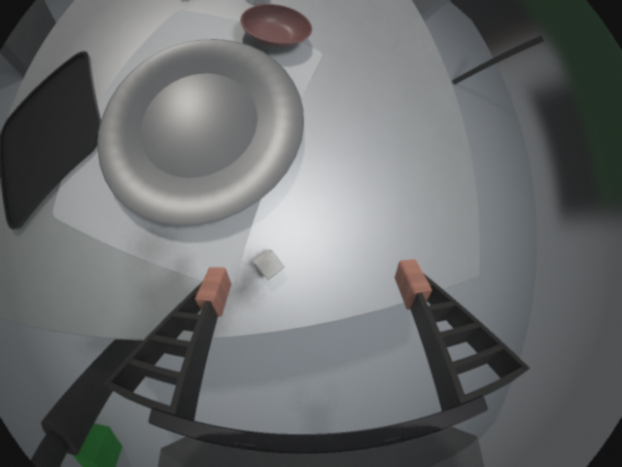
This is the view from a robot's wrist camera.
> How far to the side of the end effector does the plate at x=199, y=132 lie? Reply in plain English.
About 123 mm left, I think.
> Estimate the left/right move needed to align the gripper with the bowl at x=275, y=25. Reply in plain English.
Best guess: 50 mm left.
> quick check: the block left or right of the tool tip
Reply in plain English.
It's left for the block.
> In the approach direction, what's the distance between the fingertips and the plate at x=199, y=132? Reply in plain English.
172 mm or so.
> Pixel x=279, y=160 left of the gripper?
Yes.
